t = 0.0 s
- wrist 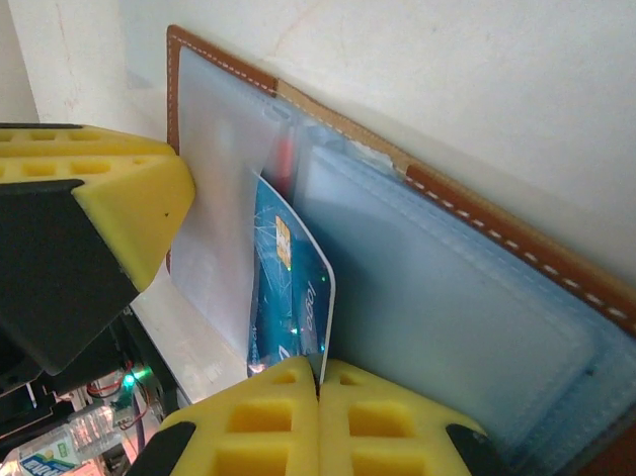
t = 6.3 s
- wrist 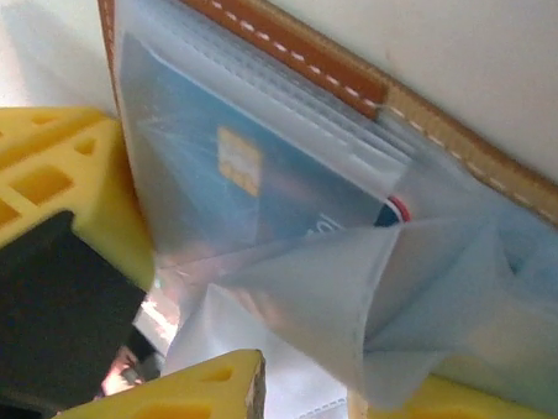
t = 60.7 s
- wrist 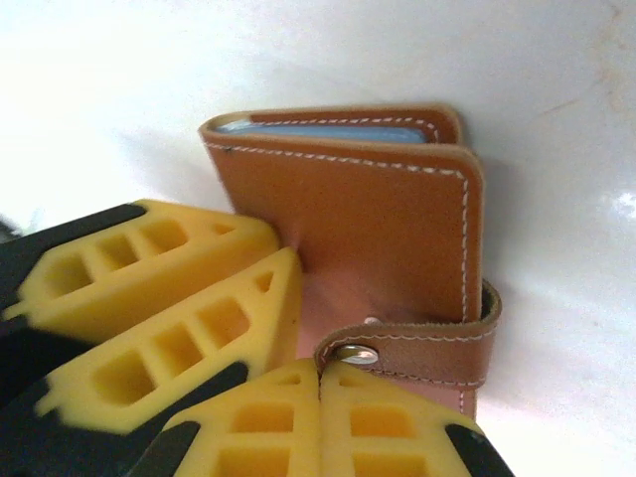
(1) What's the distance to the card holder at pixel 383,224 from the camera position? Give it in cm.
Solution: approximately 8.2 centimeters
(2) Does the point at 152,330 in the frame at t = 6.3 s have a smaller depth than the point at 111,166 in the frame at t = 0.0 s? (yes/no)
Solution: no
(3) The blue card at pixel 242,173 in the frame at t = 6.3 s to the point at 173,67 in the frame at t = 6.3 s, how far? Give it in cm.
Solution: approximately 1.9 centimeters
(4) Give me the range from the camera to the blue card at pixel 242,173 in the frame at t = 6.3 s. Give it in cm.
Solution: approximately 7.8 centimeters
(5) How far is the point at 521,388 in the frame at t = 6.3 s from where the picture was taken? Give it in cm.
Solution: approximately 6.5 centimeters
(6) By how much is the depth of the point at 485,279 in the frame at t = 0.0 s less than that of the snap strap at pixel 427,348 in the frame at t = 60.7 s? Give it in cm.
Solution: 2.2 centimeters
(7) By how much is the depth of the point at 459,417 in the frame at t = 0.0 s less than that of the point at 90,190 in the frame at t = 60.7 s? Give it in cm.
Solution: 15.2 centimeters
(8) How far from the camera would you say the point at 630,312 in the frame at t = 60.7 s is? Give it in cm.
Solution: approximately 8.4 centimeters
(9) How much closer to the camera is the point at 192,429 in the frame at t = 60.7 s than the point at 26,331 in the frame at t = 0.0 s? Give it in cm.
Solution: 4.0 centimeters
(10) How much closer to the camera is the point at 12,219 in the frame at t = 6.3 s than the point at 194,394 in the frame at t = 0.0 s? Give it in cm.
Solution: 15.4 centimeters
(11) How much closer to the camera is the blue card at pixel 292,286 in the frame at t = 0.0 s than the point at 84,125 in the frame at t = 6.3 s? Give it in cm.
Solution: 2.4 centimeters
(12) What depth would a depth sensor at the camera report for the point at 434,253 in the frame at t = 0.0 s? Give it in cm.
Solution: approximately 6.9 centimeters
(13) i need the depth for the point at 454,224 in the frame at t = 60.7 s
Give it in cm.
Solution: approximately 7.1 centimeters
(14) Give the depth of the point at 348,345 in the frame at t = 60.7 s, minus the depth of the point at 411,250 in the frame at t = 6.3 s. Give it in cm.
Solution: 2.5 centimeters
